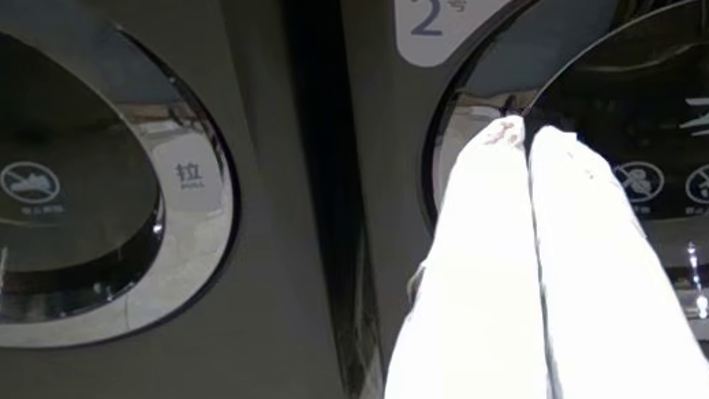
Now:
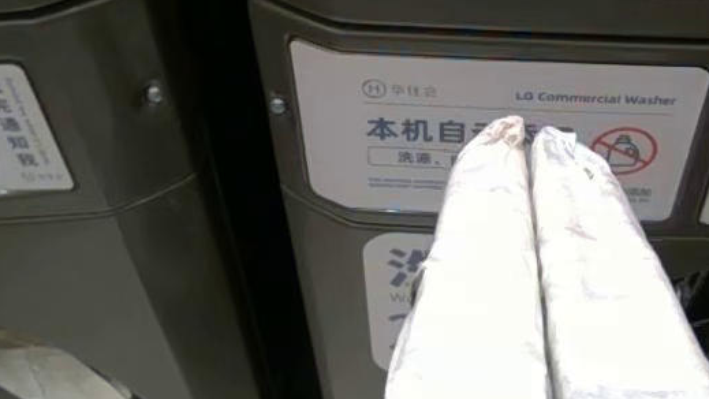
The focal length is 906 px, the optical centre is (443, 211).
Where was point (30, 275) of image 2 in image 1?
out of view
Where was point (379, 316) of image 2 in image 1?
out of view
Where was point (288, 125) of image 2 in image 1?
out of view
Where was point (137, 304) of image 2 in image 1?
out of view
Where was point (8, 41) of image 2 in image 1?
out of view
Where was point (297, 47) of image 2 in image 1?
out of view
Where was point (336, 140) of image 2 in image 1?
out of view
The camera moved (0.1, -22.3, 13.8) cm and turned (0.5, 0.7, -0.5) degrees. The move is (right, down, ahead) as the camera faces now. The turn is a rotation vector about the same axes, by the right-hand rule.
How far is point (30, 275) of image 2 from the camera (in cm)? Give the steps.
Same point in image 1: out of view, so can't triangulate
Depth: about 53.3 cm
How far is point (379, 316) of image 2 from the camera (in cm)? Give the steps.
Same point in image 1: out of view, so can't triangulate
Depth: about 56.1 cm
